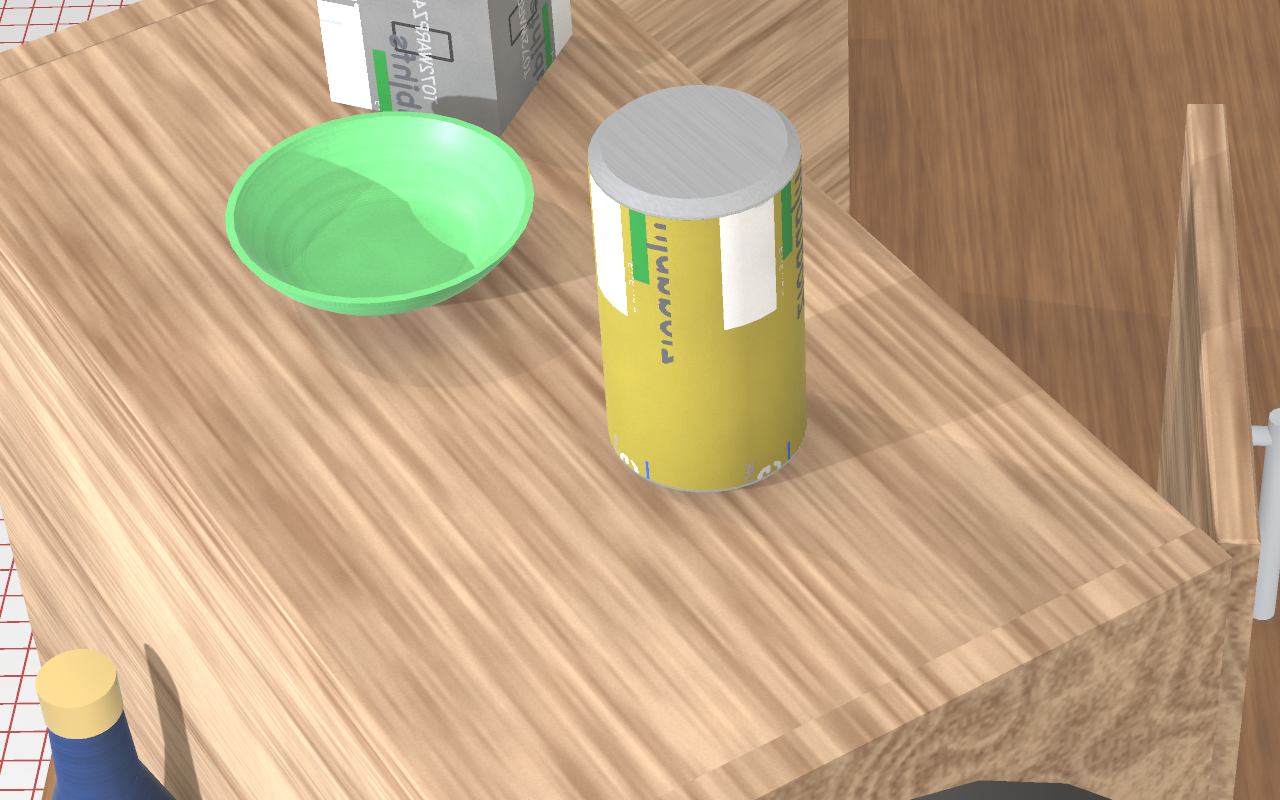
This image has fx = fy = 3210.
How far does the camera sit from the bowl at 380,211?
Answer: 1.16 m
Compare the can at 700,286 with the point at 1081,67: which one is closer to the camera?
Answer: The can at 700,286
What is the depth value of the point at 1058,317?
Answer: 1.67 m
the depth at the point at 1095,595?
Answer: 1.00 m
